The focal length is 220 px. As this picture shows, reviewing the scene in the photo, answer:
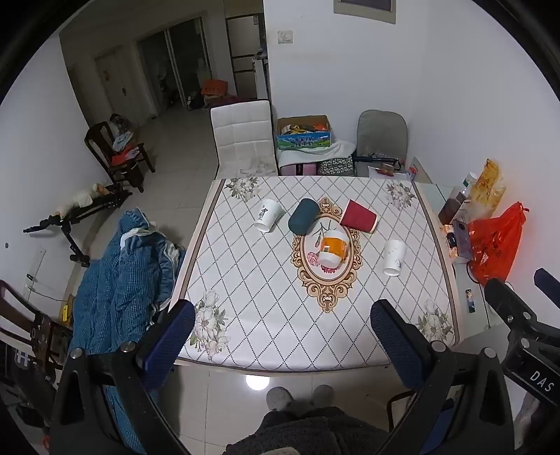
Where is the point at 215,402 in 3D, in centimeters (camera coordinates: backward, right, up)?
(-92.6, -38.2, -95.0)

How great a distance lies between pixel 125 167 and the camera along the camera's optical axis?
5.864 feet

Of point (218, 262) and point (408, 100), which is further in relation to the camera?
point (408, 100)

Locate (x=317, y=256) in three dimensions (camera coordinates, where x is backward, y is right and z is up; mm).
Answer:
(-638, 108, -56)

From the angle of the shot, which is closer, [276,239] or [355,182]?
[276,239]

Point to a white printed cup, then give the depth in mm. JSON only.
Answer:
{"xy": [267, 215], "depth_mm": 669}

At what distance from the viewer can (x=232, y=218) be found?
74.5 cm

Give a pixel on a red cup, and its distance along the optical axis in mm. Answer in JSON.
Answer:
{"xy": [358, 216], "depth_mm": 637}

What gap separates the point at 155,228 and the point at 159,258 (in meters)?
0.24

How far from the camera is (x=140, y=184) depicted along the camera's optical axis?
82.98 inches

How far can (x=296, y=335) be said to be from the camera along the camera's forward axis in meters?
0.50

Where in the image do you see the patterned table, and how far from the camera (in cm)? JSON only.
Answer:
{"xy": [244, 280], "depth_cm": 60.5}

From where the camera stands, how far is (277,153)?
1442 mm

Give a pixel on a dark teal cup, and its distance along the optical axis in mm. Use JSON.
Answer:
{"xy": [303, 216], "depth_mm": 655}

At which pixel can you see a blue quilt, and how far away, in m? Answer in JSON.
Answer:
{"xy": [118, 280], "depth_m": 0.862}

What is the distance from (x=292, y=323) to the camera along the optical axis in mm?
525

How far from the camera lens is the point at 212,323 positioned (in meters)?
0.53

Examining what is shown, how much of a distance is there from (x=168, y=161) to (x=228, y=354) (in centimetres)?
266.6

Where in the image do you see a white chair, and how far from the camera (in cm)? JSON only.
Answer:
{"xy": [243, 139], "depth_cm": 133.9}

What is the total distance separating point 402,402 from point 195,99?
5.02 meters

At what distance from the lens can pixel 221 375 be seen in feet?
3.40

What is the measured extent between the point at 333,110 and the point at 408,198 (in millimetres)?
885
